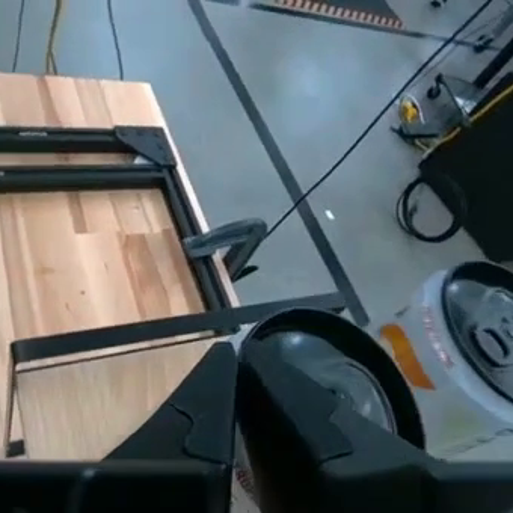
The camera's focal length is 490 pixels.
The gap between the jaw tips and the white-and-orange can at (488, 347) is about 9cm.
